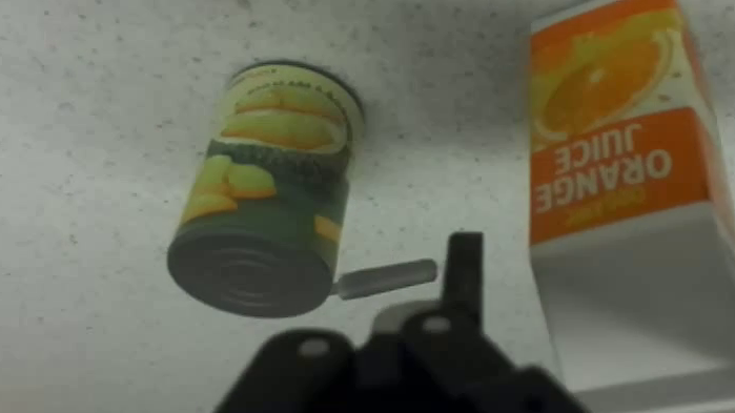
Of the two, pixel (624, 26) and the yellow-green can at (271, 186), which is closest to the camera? Pixel (624, 26)
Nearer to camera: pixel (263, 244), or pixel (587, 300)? Pixel (587, 300)
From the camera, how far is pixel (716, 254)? 141 mm
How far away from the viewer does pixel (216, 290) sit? 214 mm
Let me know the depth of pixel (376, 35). 216 mm
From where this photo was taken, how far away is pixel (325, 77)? 231 mm
